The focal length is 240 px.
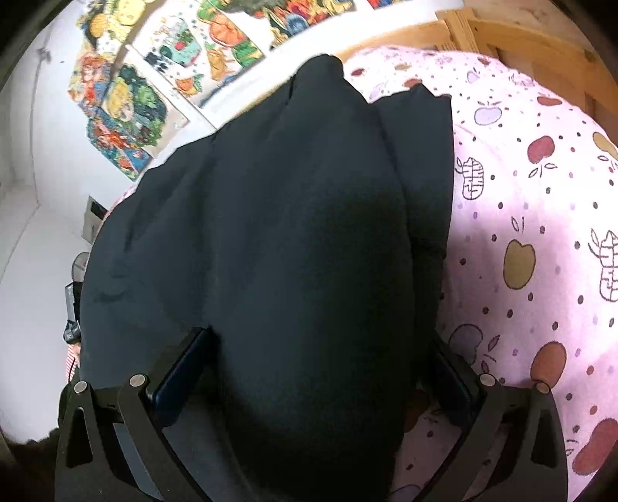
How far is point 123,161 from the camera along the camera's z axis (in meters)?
0.71

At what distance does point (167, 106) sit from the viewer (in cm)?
52.4

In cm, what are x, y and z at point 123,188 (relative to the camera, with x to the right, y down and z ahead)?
(-92.3, -35.9, 85.7)

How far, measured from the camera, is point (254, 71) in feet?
1.46

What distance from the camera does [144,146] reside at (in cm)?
65.4

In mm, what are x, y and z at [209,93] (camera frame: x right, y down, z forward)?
(-284, -471, 497)

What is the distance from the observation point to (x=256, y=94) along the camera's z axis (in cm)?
50.2

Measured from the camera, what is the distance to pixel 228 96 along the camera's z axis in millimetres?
510

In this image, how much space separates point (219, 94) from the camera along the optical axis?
503 millimetres

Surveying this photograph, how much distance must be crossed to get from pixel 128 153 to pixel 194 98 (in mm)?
435

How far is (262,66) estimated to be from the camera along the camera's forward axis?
1.425ft
